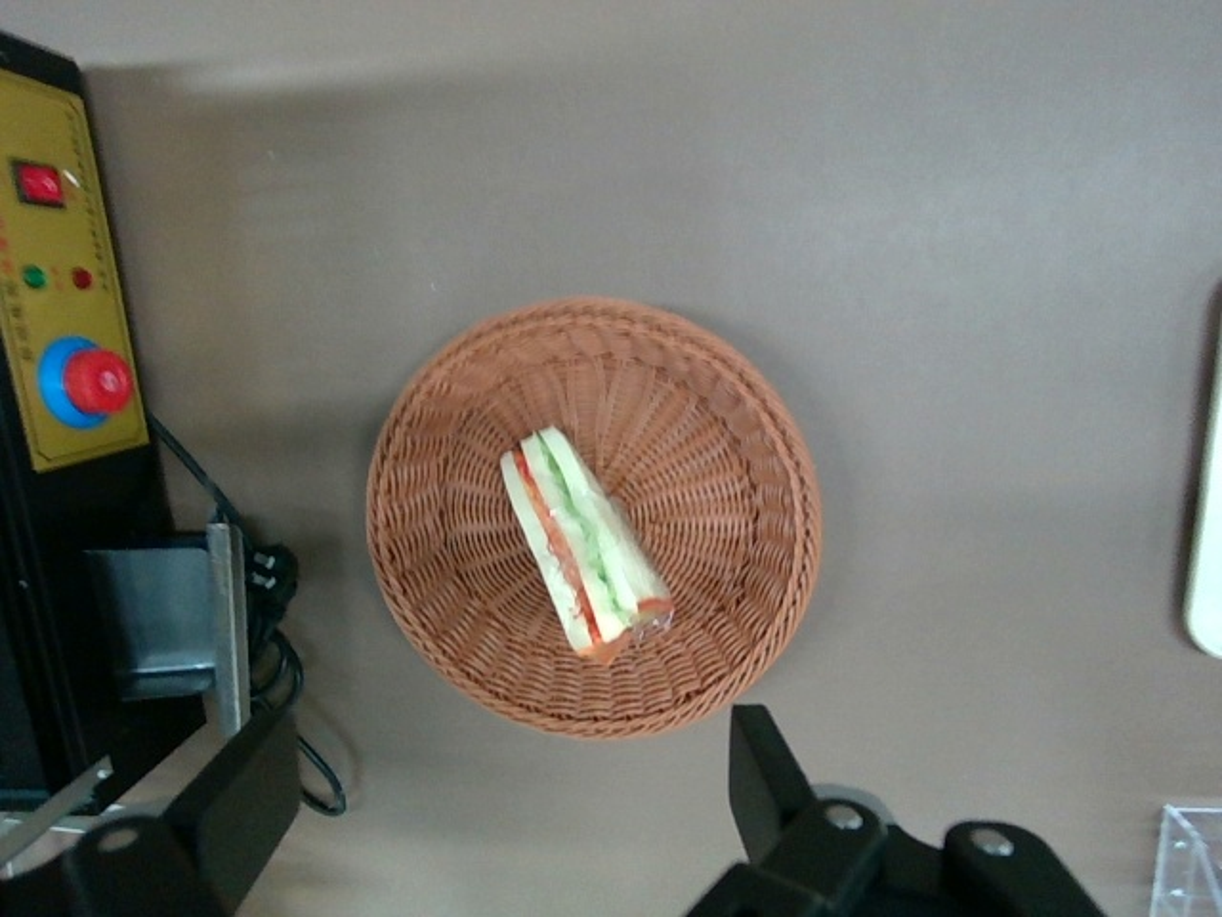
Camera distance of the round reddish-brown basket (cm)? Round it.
It's about 49 cm away.
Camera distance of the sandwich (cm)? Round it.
It's about 43 cm away.
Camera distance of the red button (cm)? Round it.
It's about 48 cm away.
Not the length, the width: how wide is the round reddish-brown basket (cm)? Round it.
Something like 29 cm.
